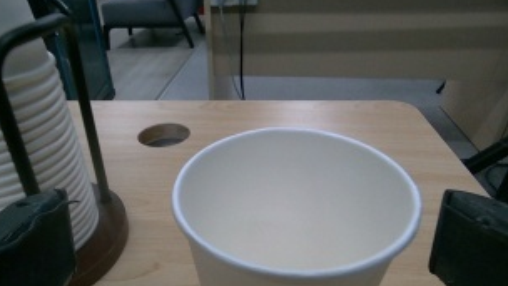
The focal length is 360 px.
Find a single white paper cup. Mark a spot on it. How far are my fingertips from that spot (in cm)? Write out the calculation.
Where the fingertips would meet: at (250, 201), depth ~ 11.2 cm
Single white paper cup: at (296, 248), depth ~ 16.4 cm
Forward = object depth - fingertip depth = 16.4 - 11.2 = 5.2 cm
Right of the fingertips ~ 2.5 cm
Down from the fingertips ~ 2.4 cm
Distance = sqrt(forward**2 + right**2 + down**2) = sqrt(5.2**2 + 2.5**2 + 2.4**2) = 6.2 cm
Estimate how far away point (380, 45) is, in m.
1.335
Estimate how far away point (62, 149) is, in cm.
17.9
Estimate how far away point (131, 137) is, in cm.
34.4
